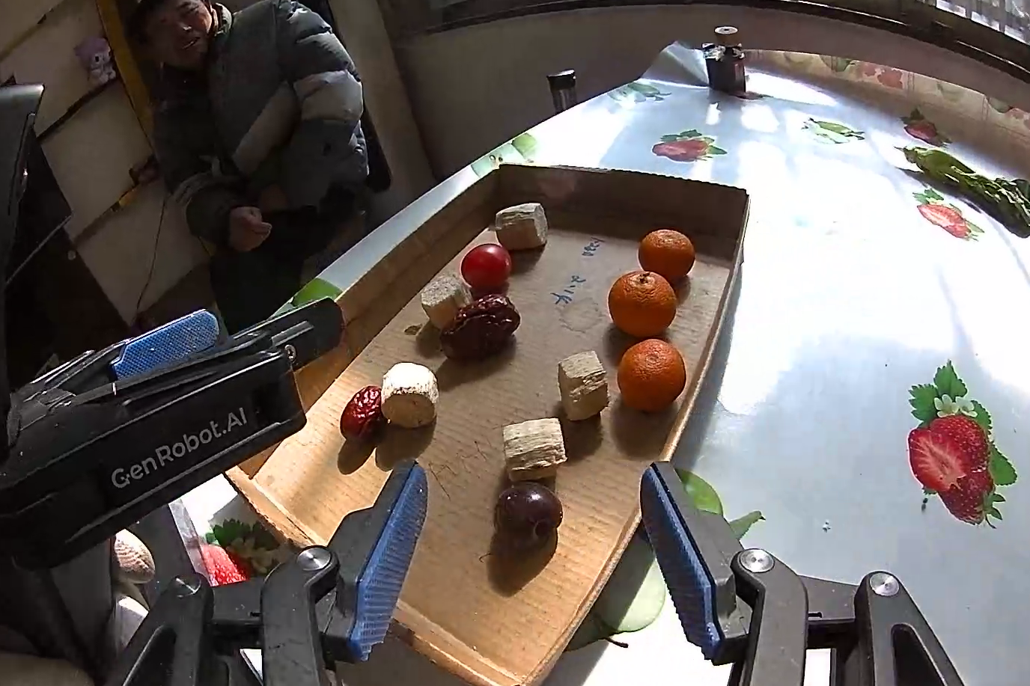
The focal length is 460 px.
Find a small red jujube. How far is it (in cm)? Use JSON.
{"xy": [362, 411], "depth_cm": 21.6}
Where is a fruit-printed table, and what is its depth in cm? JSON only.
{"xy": [837, 297], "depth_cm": 23.0}
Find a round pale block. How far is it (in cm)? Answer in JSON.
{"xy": [410, 396], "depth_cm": 20.9}
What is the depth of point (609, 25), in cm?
115.3
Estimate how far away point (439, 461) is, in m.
0.207
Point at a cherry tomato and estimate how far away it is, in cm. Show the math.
Pixel: (486, 266)
Opposite edges: (460, 269), (511, 264)
Apparent size = √((511 - 460)² + (269 - 264)²) = 51 px
Physical size ≈ 3.2 cm
Depth = focal length · physical size / apparent size = 460 · 3.2 / 51 = 28.9 cm
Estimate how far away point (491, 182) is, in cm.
35.2
